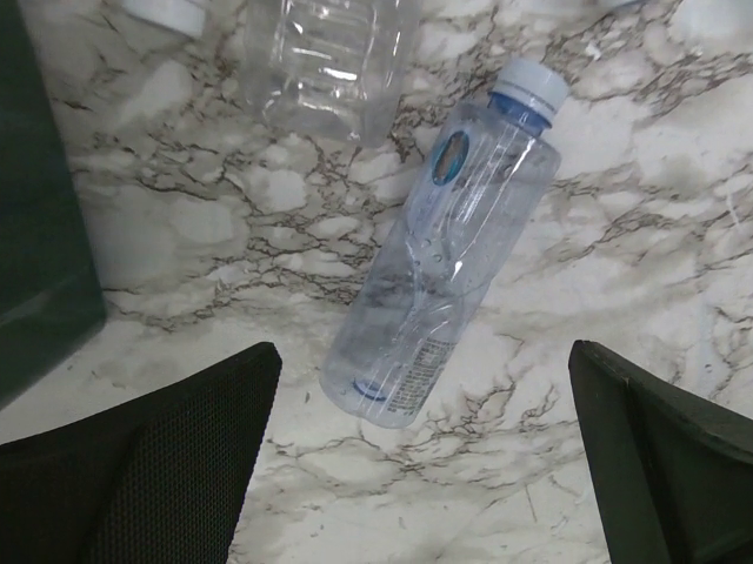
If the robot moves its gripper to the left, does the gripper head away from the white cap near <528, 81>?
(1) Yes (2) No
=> 1
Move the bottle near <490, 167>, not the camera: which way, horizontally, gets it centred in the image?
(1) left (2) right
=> 1
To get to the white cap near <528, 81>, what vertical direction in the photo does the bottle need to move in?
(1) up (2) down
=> 1
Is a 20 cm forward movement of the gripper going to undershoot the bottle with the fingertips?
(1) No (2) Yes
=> 1
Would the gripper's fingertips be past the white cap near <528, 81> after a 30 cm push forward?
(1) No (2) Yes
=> 2
